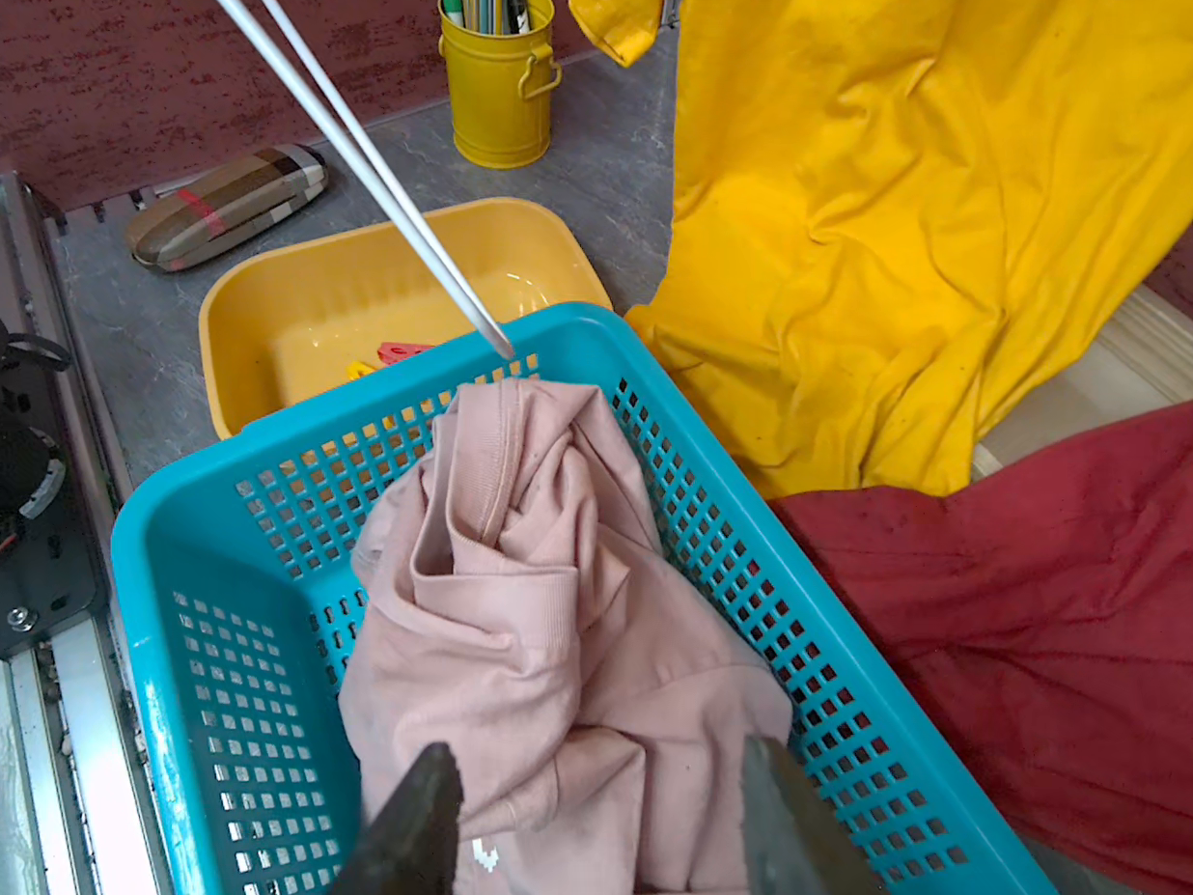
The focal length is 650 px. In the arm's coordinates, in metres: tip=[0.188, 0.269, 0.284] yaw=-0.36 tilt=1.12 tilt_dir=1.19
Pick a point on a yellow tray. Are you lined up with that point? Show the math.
Yellow tray: at (305, 309)
Spot straight below the gripper: (571, 880)
Offset right in the image ≈ -0.200 m
Offset up in the image ≈ 0.319 m
Image right, in the arm's axes = (cos(yaw), sin(yaw)) = (cos(-0.36), sin(-0.36)) = (0.936, -0.352)
Image up, in the arm's axes = (-sin(yaw), cos(yaw)) = (0.352, 0.936)
Move = offset right × image right + offset up × image up = -0.200 × (0.936, -0.352) + 0.319 × (0.352, 0.936) = (-0.075, 0.369) m
New position = tip + move = (0.188, 0.269) + (-0.075, 0.369) = (0.113, 0.638) m
Distance to move = √((-0.075)² + 0.369²) = 0.377 m
Lined up (within 0.02 m)? 0.377 ≥ 0.02, so no
